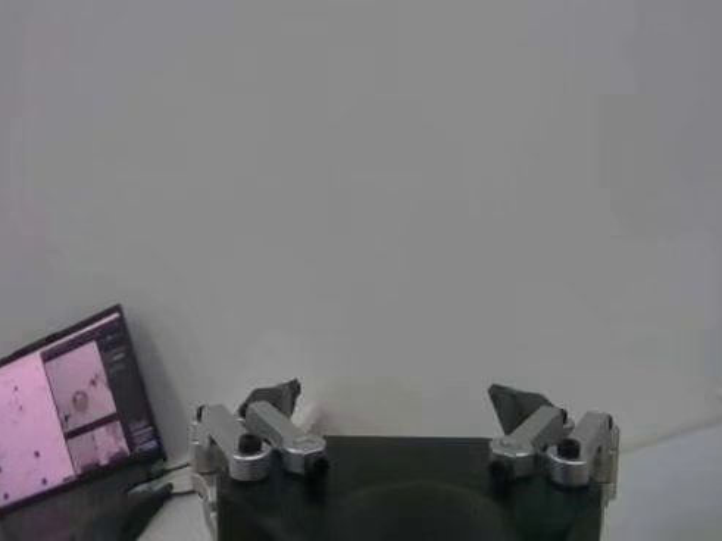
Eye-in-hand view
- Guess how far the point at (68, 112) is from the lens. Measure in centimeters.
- 75.8 centimeters
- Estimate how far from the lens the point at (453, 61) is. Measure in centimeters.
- 61.4 centimeters
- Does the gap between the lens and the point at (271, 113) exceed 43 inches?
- no
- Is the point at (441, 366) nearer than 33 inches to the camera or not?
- yes
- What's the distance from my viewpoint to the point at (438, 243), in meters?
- 0.645 meters
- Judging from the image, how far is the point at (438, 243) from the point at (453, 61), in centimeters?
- 23.4 centimeters
